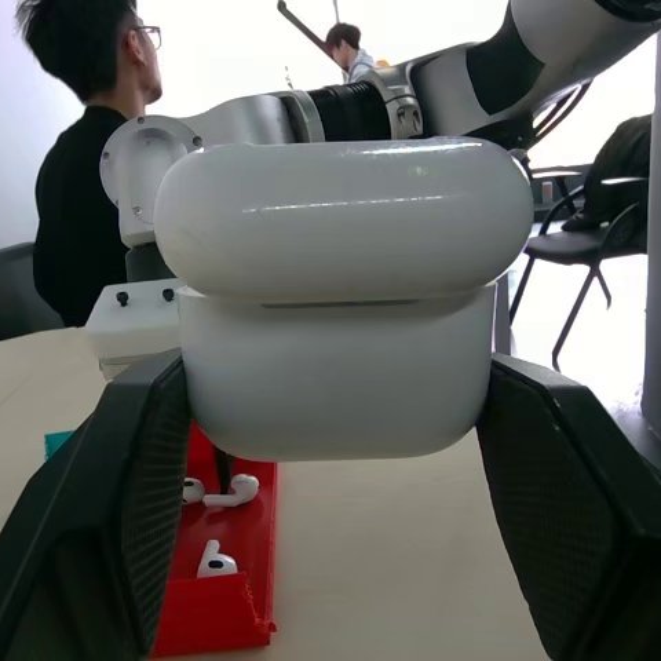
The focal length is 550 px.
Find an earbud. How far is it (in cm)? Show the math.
Location: (244, 485)
Edges: (216, 506), (257, 478)
Size in the image = sqrt((257 - 216)^2 + (506 - 478)^2) = 50 px
True size: about 2.7 cm
Distance from the camera = focal length * true size / size in the image = 550 * 2.7 / 50 = 29.7 cm
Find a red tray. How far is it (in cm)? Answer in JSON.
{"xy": [222, 613], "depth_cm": 21.4}
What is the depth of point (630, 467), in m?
0.062
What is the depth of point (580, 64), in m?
0.270
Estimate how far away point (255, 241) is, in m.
0.075
